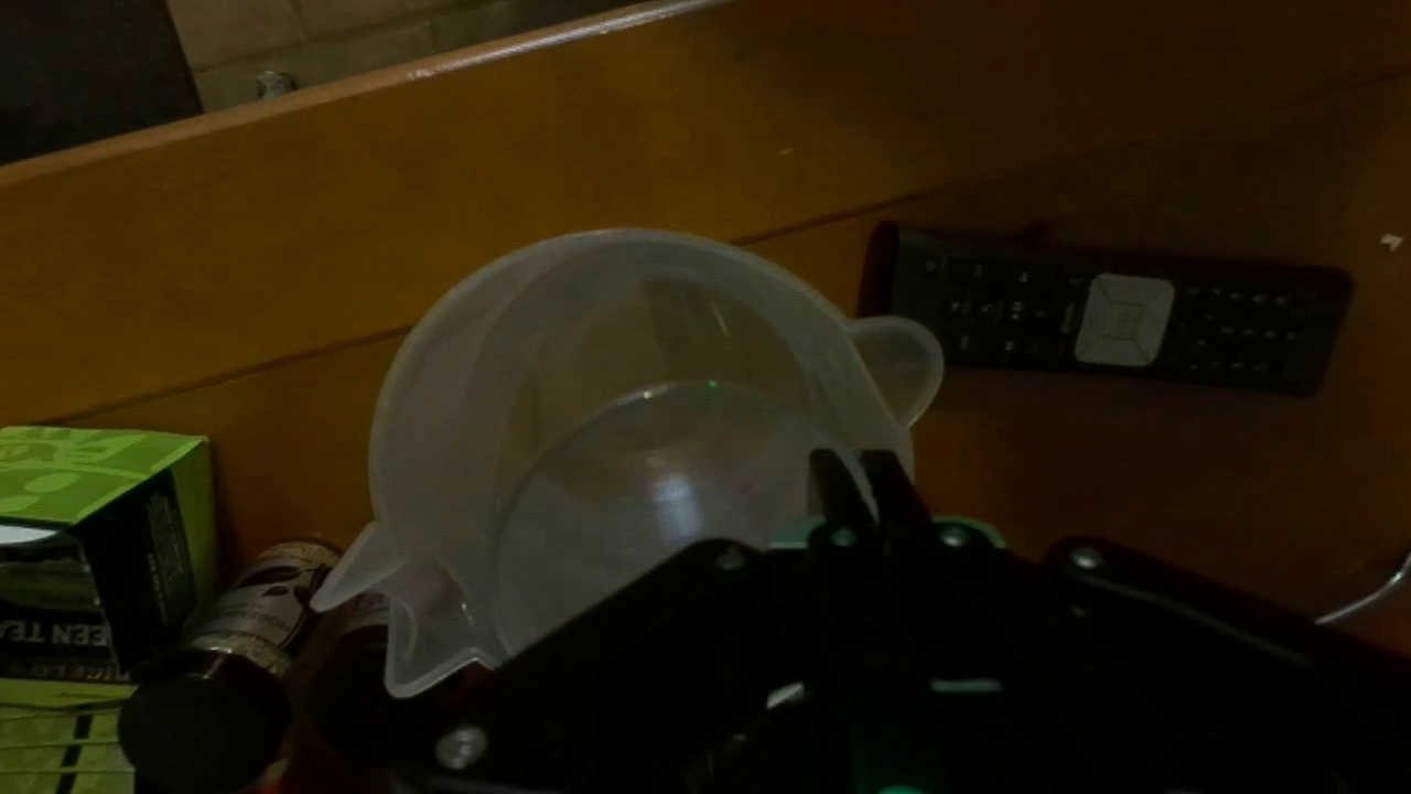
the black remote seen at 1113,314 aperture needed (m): 0.044
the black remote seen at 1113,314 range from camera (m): 0.297
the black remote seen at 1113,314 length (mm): 186
